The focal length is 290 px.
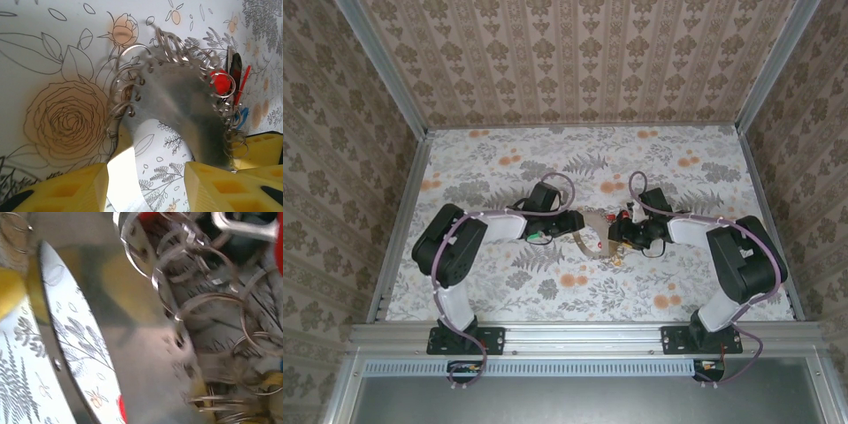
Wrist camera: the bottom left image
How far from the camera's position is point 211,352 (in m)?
0.092

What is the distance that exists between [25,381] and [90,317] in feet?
0.358

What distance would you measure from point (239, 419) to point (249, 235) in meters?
0.055

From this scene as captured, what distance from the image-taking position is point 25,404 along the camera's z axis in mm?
228

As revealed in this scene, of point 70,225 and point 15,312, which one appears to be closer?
point 70,225

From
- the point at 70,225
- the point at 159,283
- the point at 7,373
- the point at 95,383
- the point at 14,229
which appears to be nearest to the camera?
the point at 159,283

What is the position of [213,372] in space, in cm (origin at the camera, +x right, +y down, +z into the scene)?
(2.4, 1.8, 9.3)

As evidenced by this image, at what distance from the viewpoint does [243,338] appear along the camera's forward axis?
3.25 inches

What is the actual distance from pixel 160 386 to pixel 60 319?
0.079 metres

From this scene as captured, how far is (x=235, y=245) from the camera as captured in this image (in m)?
0.078

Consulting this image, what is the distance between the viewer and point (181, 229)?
90 mm

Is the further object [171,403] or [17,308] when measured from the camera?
[17,308]

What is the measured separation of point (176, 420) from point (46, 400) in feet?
0.413

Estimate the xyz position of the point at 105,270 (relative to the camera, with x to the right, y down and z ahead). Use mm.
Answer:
(-13, -18, 110)

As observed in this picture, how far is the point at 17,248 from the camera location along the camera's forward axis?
7.00 inches

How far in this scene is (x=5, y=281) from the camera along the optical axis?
0.563 ft

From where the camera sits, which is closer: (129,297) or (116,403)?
(129,297)

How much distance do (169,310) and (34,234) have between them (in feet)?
0.330

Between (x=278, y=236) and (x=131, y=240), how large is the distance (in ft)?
0.163

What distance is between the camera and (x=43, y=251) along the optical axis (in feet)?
0.508

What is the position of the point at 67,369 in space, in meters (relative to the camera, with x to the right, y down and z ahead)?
(-0.041, 0.029, 0.166)

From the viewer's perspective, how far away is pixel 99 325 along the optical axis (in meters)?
0.120

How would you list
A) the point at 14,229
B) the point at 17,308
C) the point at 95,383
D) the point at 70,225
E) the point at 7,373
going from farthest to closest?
1. the point at 7,373
2. the point at 17,308
3. the point at 14,229
4. the point at 95,383
5. the point at 70,225
